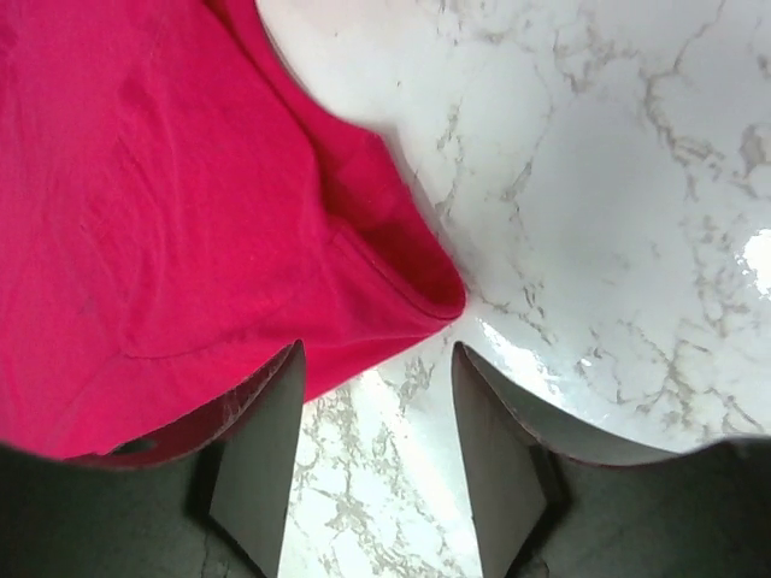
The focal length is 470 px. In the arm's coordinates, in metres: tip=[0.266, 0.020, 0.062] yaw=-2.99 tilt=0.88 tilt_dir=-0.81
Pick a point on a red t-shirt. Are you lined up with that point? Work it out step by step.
Red t-shirt: pixel (199, 222)
Spot straight below the gripper: (438, 327)
Gap right in the picture ≈ -0.147 m
Gap up in the picture ≈ 0.039 m
Picture right, in the arm's axes = (cos(yaw), sin(yaw)) = (cos(-2.99), sin(-2.99)) = (-0.989, -0.151)
Picture up, in the arm's axes = (-sin(yaw), cos(yaw)) = (0.151, -0.989)
Move = gap right · picture right + gap up · picture up = -0.147 · (-0.989, -0.151) + 0.039 · (0.151, -0.989) = (0.151, -0.016) m
New position = tip + move = (0.266, 0.020) + (0.151, -0.016) = (0.417, 0.004) m
Distance to move = √(0.151² + (-0.016)²) = 0.152 m
Lined up (within 0.02 m)? 0.152 ≥ 0.02, so no
